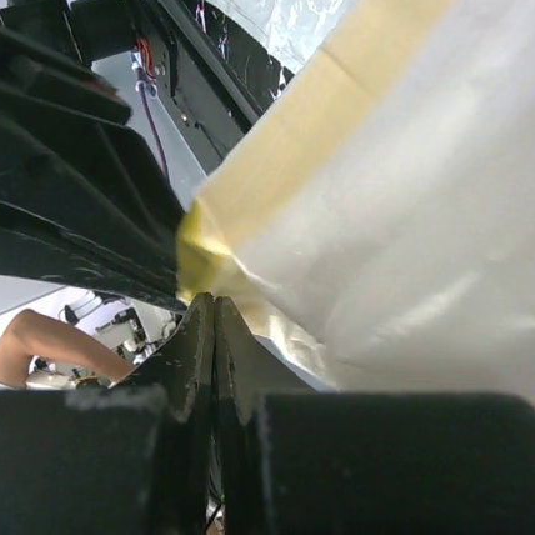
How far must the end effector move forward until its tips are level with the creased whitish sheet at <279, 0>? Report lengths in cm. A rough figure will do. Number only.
21
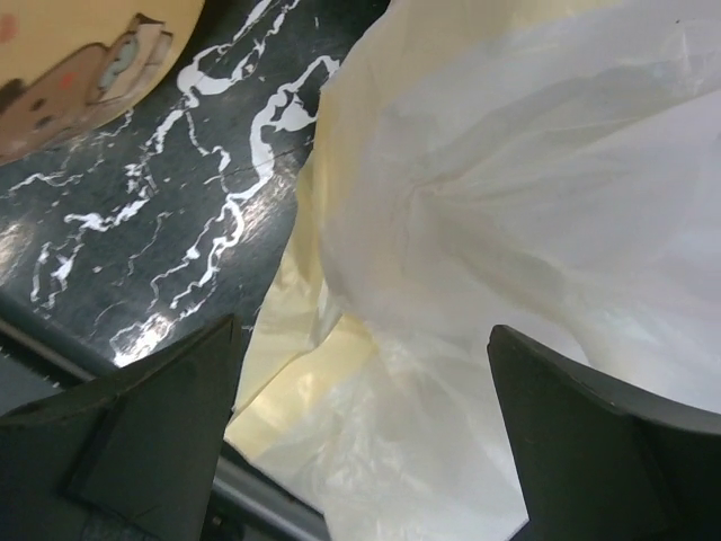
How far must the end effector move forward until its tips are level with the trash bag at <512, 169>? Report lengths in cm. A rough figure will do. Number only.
7
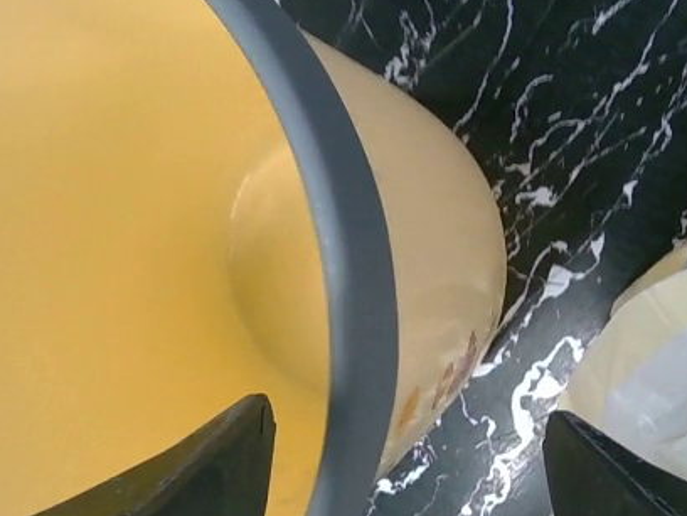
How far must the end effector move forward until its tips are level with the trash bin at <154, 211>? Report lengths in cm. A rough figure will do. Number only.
17
